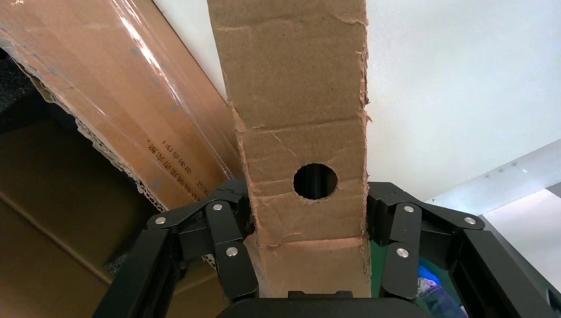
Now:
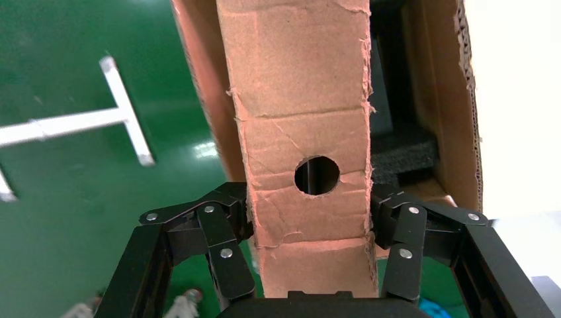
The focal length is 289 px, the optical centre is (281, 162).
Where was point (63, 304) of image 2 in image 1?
out of view
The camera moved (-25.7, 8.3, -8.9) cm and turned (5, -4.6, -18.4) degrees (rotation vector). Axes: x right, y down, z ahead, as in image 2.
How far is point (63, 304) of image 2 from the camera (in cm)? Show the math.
Match in image 1: out of view, so can't triangulate
Depth by eye ≈ 177.1 cm
